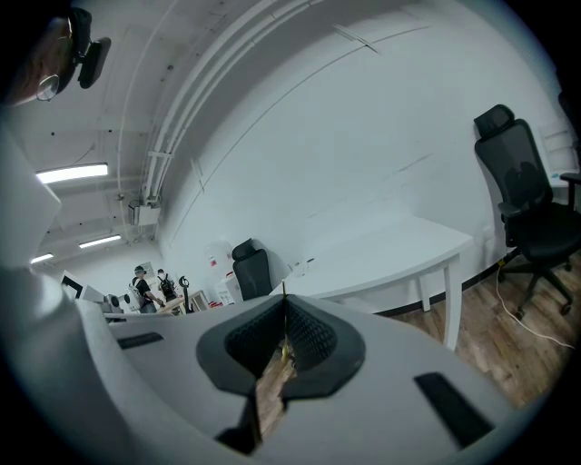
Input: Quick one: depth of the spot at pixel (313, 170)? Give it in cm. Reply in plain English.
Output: The depth is 101.3 cm.
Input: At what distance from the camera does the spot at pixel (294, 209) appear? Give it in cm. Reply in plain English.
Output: Roughly 115.7 cm from the viewpoint.
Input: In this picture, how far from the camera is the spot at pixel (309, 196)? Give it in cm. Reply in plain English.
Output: About 107.4 cm from the camera.
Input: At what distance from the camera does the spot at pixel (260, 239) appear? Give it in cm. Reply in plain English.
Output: About 140.6 cm.
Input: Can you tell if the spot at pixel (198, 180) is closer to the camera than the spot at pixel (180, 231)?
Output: yes
